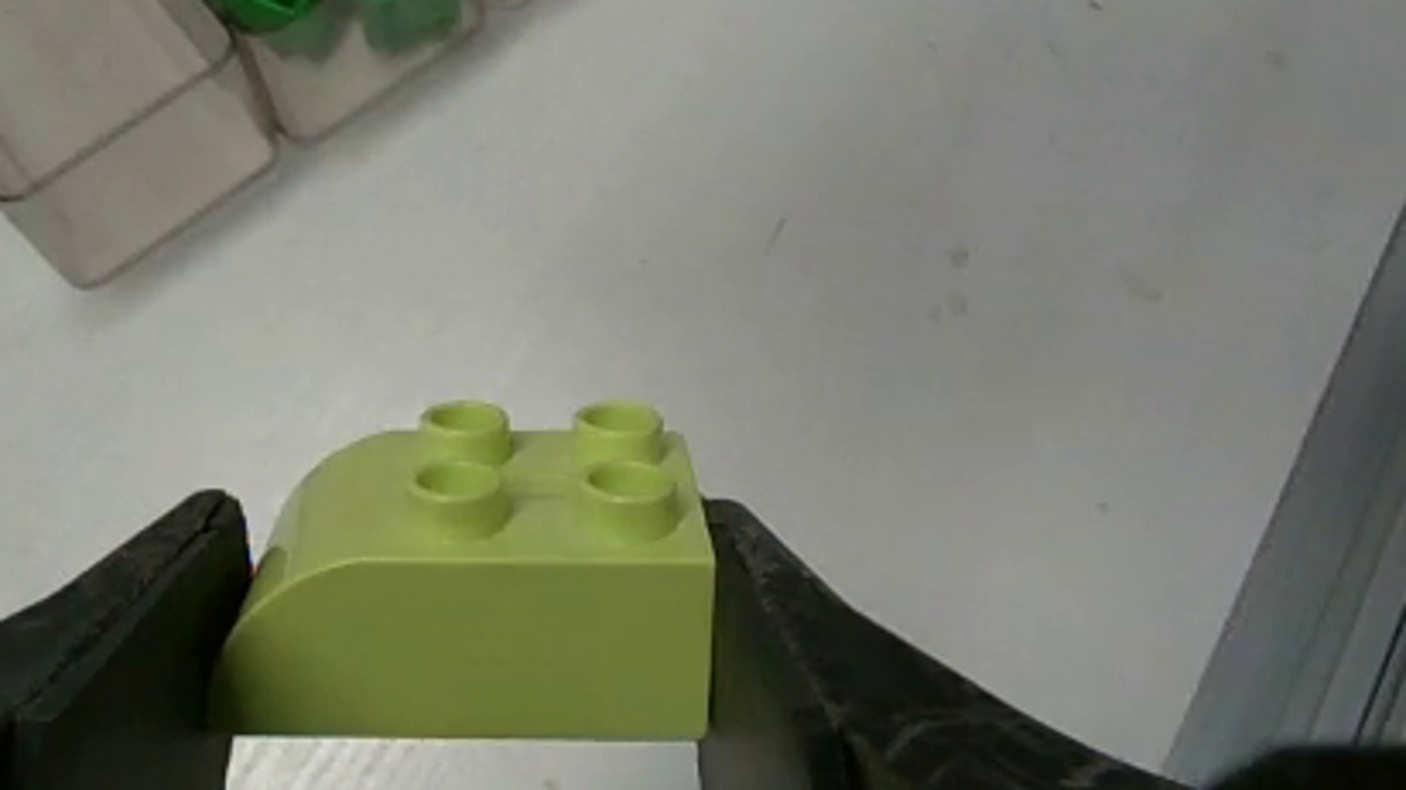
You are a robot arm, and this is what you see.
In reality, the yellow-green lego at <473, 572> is 4.2 cm wide.
